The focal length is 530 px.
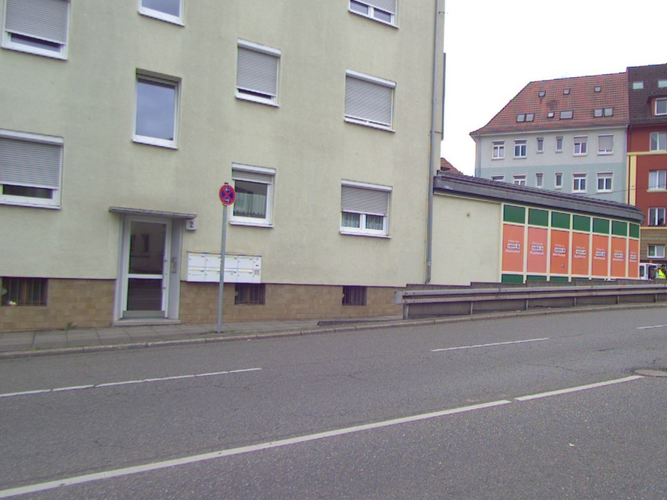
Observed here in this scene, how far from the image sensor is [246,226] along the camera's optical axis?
42.6 ft

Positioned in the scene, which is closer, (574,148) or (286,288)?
(286,288)

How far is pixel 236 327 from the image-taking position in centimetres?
1099

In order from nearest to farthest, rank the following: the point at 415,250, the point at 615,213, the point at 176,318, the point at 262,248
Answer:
the point at 176,318 < the point at 262,248 < the point at 415,250 < the point at 615,213

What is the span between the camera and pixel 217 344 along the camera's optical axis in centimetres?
943

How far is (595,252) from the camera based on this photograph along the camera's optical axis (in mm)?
19223

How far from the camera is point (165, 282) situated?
493 inches

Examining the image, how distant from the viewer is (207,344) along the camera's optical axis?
933 cm

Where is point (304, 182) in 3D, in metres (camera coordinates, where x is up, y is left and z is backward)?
(1.67, 0.72, -13.71)

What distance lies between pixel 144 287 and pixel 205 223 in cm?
274

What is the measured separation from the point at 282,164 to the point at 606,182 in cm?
4884

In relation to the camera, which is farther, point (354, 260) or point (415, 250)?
point (415, 250)

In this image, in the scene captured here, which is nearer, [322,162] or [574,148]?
[322,162]

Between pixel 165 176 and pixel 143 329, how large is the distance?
3.35 meters

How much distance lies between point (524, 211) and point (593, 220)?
3782mm

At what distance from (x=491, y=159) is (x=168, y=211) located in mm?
44982

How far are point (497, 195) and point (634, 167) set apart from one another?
3683cm

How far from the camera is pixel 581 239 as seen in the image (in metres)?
18.8

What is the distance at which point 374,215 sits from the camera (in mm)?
14982

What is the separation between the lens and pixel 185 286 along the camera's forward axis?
1236 cm

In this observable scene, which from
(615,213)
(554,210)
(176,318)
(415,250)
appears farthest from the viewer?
(615,213)

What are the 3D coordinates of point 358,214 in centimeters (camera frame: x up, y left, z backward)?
(95, -72, -1468)

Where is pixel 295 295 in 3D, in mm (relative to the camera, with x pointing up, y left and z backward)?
(-1129, 955, -13595)
